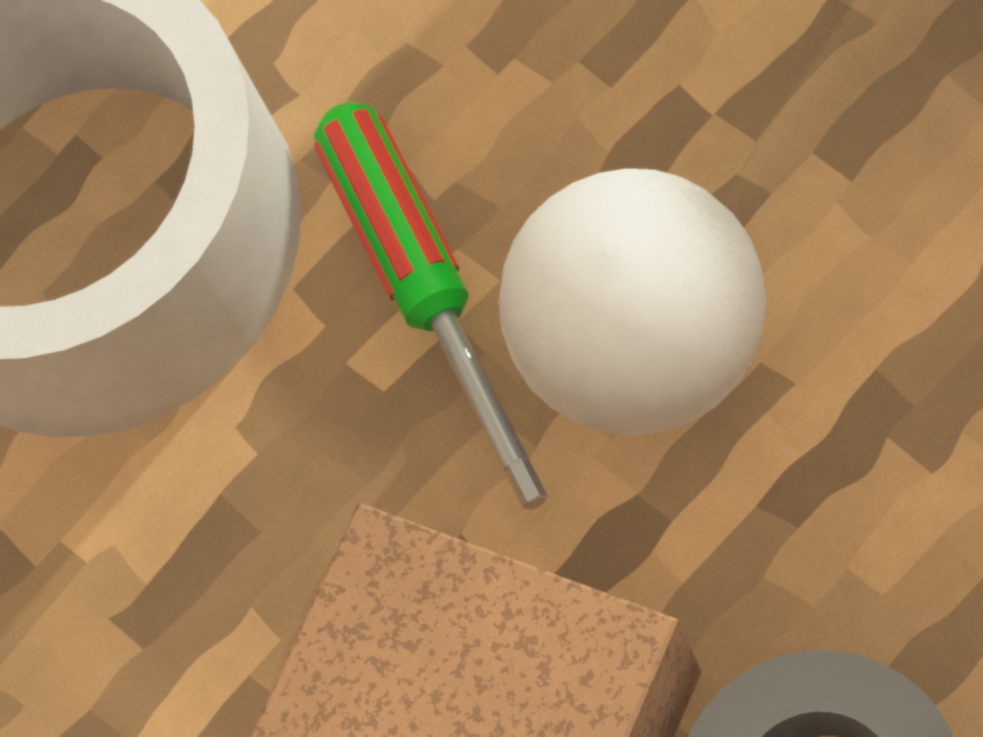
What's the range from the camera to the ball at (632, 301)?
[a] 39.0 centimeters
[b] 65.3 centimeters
[b] 65.3 centimeters
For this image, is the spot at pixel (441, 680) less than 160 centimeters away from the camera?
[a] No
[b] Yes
[b] Yes
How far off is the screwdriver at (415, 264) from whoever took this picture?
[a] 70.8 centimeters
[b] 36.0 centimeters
[a] 70.8 centimeters
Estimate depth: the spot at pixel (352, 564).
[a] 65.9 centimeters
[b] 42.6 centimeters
[a] 65.9 centimeters
